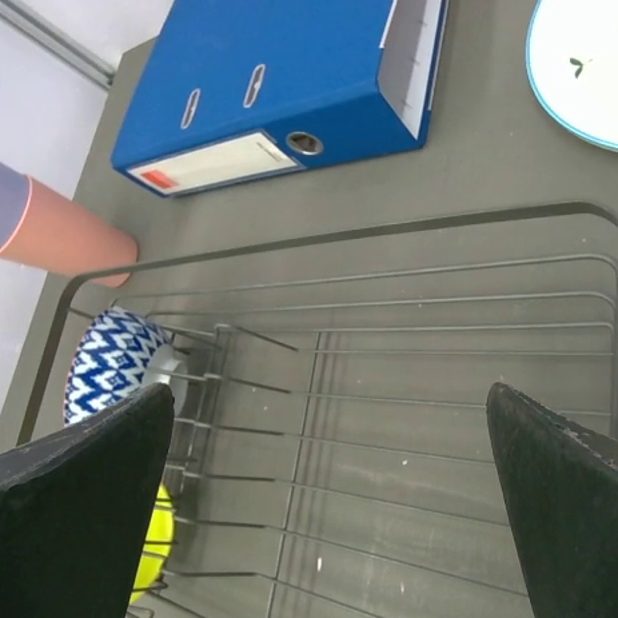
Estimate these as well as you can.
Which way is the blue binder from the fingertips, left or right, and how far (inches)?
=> 2.5 inches left.
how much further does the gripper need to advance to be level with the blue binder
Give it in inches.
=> 12.9 inches.
